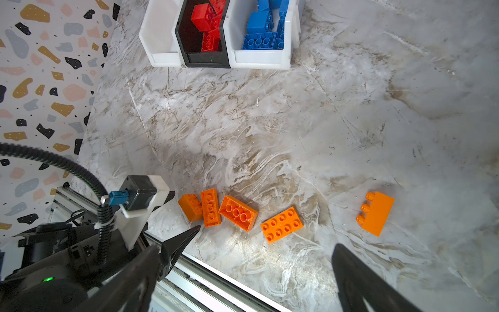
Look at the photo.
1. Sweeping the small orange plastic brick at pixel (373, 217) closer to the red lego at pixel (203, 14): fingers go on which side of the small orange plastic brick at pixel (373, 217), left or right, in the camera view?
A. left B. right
B. right
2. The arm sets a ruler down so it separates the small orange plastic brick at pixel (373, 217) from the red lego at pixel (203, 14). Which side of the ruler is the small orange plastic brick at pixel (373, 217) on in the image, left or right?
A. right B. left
A. right
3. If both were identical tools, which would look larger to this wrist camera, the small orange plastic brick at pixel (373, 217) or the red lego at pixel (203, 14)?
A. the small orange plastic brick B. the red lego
A. the small orange plastic brick
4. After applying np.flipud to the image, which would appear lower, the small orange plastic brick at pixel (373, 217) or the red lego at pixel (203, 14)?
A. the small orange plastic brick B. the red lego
B. the red lego
